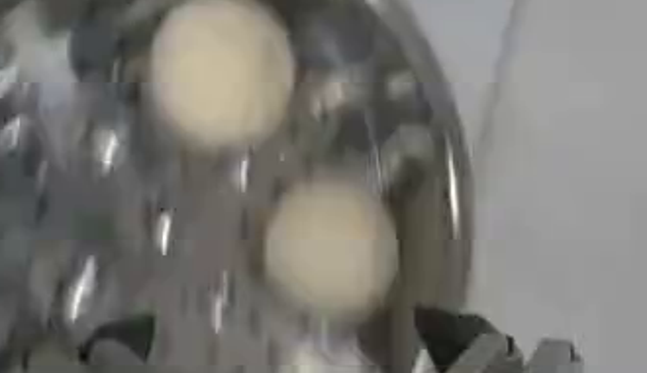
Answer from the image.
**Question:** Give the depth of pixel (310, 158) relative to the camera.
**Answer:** 36.0cm from the camera.

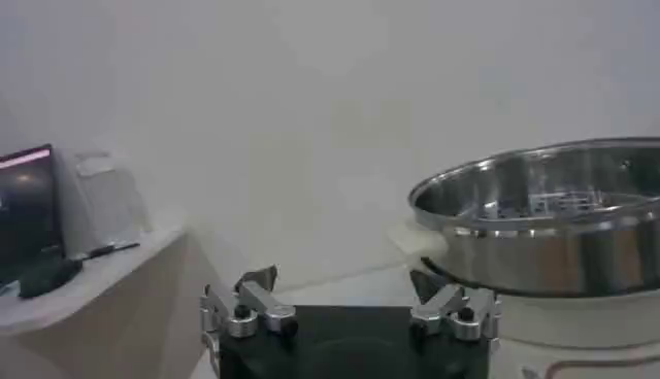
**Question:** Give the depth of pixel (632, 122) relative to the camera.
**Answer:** 64.1cm from the camera.

